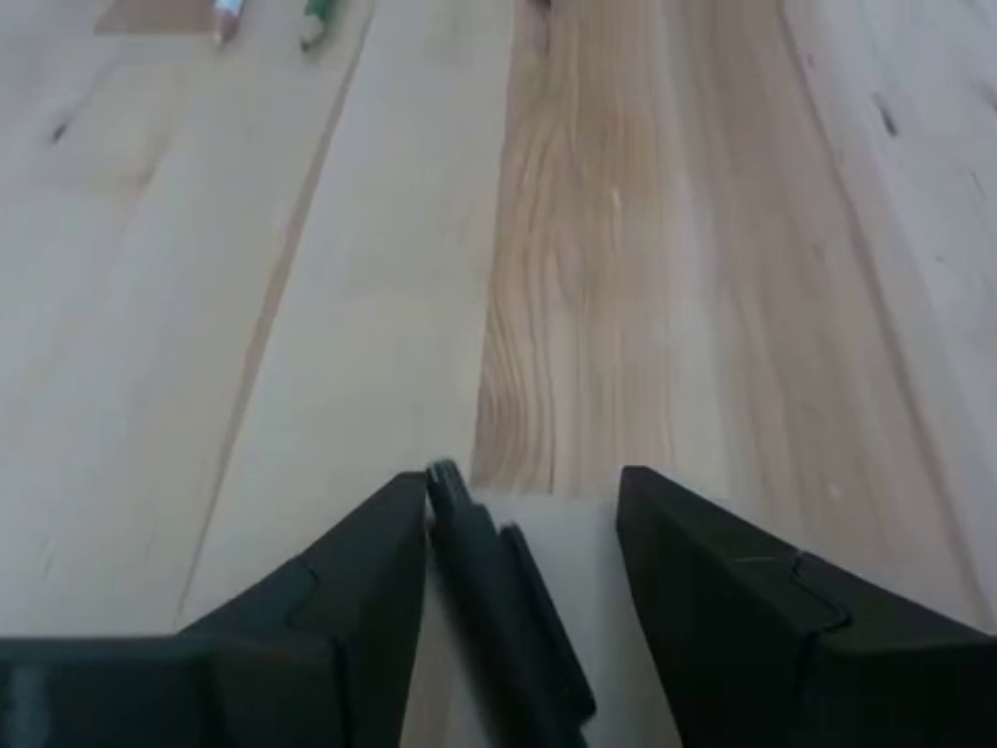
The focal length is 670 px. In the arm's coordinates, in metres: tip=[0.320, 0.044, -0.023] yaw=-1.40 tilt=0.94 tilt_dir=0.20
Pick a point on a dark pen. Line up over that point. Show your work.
Dark pen: pixel (491, 572)
Where the gripper would land: (526, 498)
Gap right in the image: about -0.006 m
Gap up in the image: about -0.014 m
Image right, in the arm's axes = (cos(yaw), sin(yaw)) = (cos(-1.40), sin(-1.40)) = (0.170, -0.985)
Image up, in the arm's axes = (-sin(yaw), cos(yaw)) = (0.985, 0.170)
Move = gap right * image right + gap up * image up = -0.006 * (0.170, -0.985) + (-0.014) * (0.985, 0.170) = (-0.015, 0.004) m
Goal = tip + move = (0.320, 0.044) + (-0.015, 0.004) = (0.305, 0.048) m
Length of the move = sqrt((-0.015)^2 + 0.004^2) = 0.016 m
Lined up before moving (within 0.02 m)? 0.016 < 0.02, so yes
